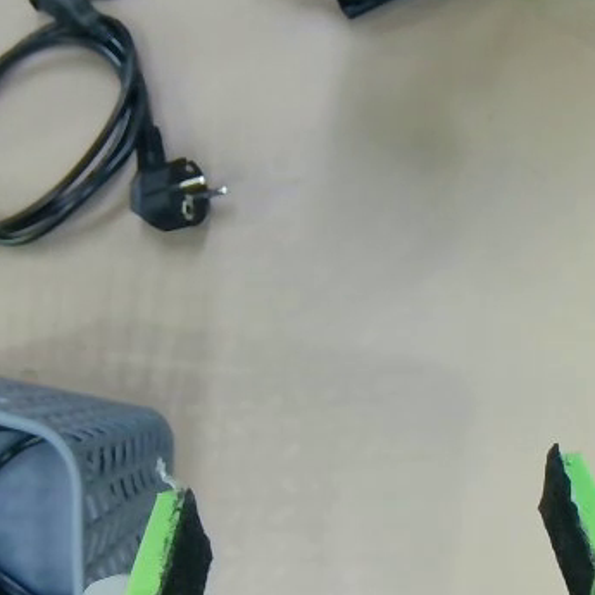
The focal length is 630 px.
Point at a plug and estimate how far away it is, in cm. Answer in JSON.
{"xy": [169, 194], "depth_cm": 30.8}
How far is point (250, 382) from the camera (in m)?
0.336
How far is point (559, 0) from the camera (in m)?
0.329
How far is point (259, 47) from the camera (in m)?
0.335
